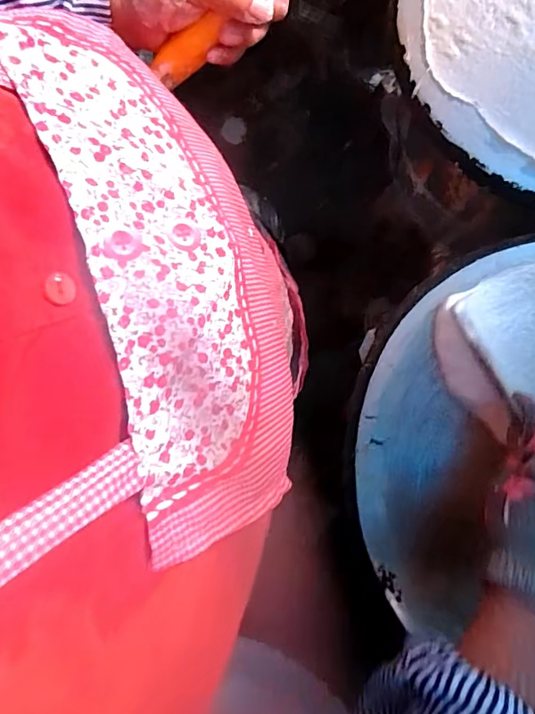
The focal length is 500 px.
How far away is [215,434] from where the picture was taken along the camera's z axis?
23.2cm

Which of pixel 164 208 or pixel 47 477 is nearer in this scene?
pixel 47 477

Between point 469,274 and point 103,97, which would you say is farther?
point 469,274

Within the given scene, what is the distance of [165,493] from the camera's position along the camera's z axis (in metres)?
0.21

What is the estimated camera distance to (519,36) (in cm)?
37.2

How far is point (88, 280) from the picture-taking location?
0.675 feet

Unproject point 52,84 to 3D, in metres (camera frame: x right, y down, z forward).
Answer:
(-0.090, -0.116, 0.205)

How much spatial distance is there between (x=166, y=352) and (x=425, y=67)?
0.37 m

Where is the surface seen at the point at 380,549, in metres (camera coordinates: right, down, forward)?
(0.095, 0.145, 0.439)

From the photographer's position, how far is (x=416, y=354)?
1.378 ft

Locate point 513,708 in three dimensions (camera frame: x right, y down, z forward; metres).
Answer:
(0.120, 0.160, 0.267)

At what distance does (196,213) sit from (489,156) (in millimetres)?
305

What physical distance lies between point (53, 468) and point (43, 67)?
0.518ft

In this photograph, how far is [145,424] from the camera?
0.686 feet

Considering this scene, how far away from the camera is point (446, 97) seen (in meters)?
0.40

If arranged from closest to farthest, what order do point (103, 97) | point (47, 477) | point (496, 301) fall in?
point (47, 477), point (103, 97), point (496, 301)

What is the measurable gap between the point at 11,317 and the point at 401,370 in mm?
312

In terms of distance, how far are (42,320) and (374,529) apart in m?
0.33

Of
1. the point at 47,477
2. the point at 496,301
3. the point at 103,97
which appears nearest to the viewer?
the point at 47,477

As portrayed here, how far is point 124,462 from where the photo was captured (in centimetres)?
19.9

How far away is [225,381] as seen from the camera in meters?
0.24

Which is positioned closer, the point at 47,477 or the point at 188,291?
the point at 47,477

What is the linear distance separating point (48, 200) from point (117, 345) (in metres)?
0.06
